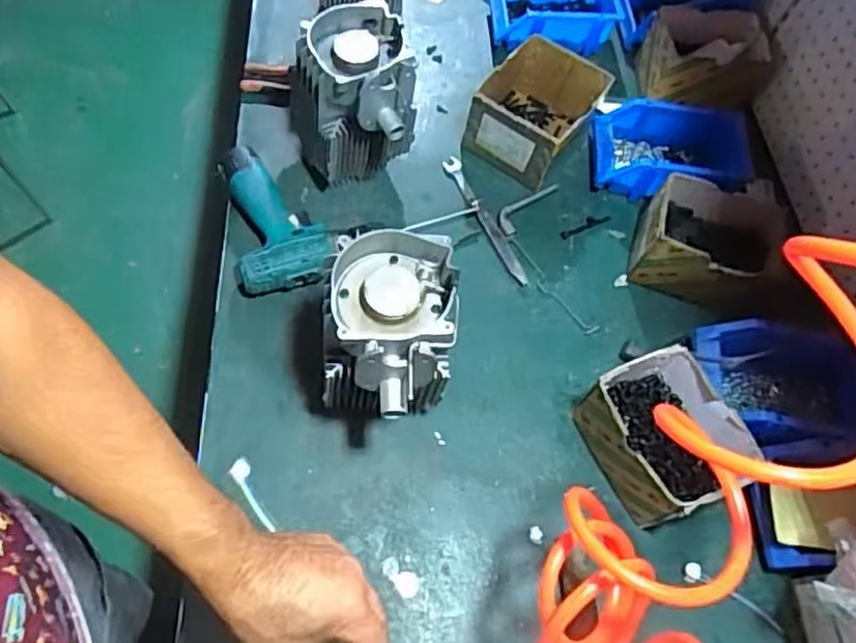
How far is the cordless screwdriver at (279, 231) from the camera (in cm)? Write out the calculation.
Opposite edges: (244, 146), (245, 296)
True size across the line of sight ≈ 18.5 cm
Size in pixels = √((245 − 244)² + (296 − 146)²) = 150 px
Focal length ≈ 680 px
Depth = focal length × true size ÷ size in pixels = 680 × 18.5 ÷ 150 = 83.9 cm
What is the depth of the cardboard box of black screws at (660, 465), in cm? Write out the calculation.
Opposite edges: (623, 362), (713, 504)
True size across the line of sight ≈ 17.2 cm
Size in pixels = √((713 − 623)² + (504 − 362)²) = 168 px
Depth = focal length × true size ÷ size in pixels = 680 × 17.2 ÷ 168 = 69.6 cm
